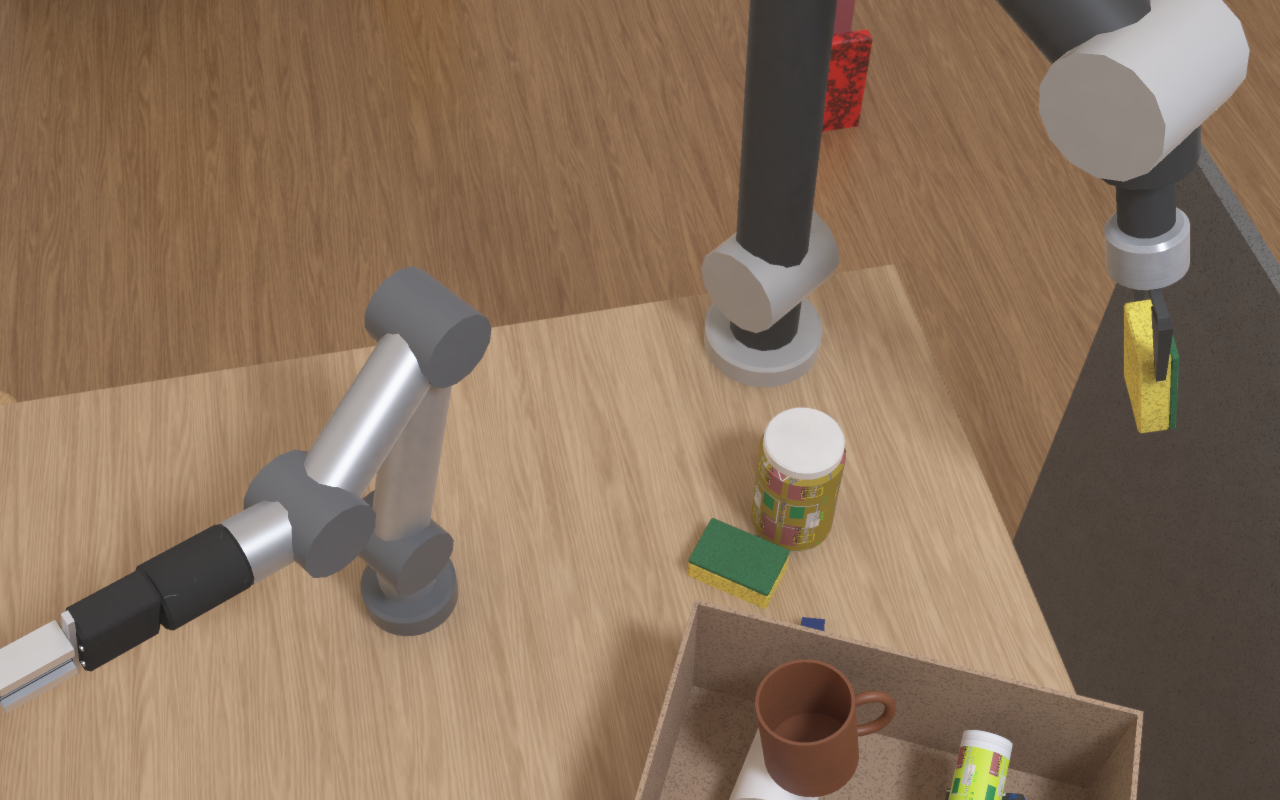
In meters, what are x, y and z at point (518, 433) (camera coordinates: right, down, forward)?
(-0.137, 0.038, 1.627)

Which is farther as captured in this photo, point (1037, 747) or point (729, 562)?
point (729, 562)

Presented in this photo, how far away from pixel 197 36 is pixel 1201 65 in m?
2.81

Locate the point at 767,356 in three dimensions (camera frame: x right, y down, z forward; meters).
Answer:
(0.146, -0.050, 1.650)

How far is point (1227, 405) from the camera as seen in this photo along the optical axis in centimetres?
170.3

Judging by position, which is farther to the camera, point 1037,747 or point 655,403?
point 655,403

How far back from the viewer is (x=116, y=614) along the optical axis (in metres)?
1.08

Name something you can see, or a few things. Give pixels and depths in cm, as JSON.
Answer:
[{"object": "mug", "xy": [813, 715], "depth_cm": 133.2}]

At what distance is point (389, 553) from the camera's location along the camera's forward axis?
1372mm

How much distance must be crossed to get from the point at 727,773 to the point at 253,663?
0.49 metres

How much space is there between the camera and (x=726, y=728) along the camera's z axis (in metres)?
1.41

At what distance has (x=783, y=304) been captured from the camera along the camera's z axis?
1.55 m

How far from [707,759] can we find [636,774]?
0.07m

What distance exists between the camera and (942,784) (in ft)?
4.52

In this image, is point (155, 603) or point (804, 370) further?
point (804, 370)

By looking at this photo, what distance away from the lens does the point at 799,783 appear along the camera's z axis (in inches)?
49.86

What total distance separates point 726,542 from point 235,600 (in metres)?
0.51

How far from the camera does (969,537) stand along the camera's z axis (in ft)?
5.08
